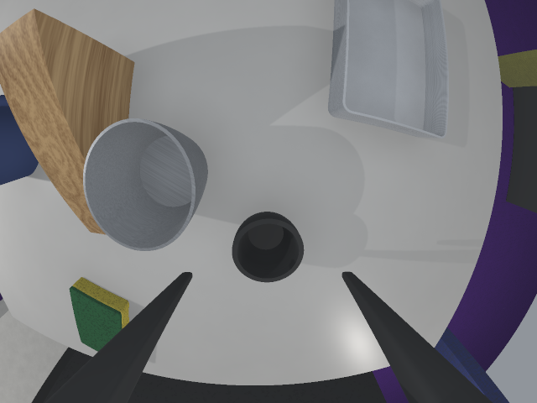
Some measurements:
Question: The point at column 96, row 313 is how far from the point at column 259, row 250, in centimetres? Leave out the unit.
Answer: 20.2

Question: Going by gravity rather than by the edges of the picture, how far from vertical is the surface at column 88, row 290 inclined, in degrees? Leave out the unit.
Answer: 1

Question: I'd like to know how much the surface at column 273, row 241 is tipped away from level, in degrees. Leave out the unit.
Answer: 1

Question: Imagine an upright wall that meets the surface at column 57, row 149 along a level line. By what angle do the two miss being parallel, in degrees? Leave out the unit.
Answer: 54

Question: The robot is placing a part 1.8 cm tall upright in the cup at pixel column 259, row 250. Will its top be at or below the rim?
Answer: yes

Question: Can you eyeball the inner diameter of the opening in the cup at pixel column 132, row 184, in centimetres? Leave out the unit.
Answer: 7.4

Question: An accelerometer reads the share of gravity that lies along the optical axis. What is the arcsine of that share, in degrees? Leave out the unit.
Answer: 75

